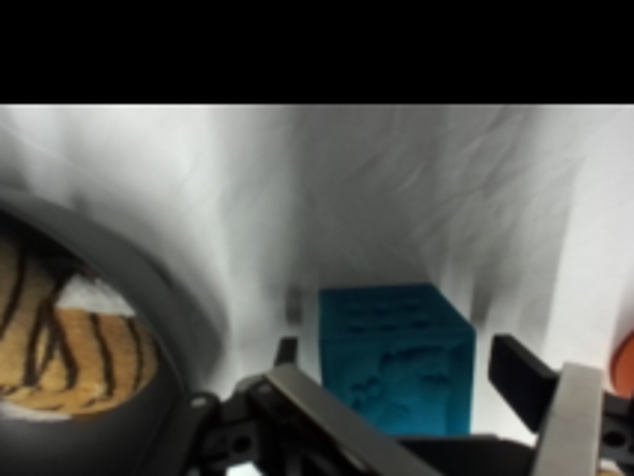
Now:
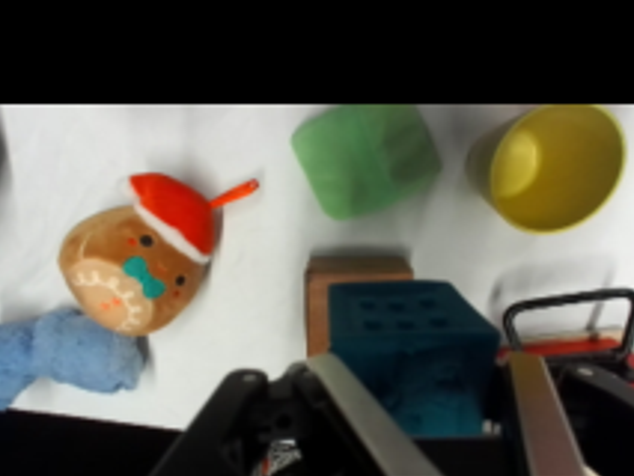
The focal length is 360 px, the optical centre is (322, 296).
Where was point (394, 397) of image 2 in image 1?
moved
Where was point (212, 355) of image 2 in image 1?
out of view
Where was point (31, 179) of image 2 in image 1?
out of view
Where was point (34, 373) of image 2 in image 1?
out of view
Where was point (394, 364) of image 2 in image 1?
moved
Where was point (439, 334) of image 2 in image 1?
on the gripper
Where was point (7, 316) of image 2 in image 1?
out of view
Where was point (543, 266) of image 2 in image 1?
out of view
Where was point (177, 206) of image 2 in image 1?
out of view
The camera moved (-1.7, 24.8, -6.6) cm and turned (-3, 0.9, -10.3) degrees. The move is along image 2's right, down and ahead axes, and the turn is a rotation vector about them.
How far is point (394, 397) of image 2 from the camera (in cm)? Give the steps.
Same point in image 1: it moved, so can't triangulate
Depth ≈ 12.3 cm
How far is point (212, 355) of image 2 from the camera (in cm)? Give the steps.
Same point in image 1: out of view, so can't triangulate
Depth ≈ 37.1 cm
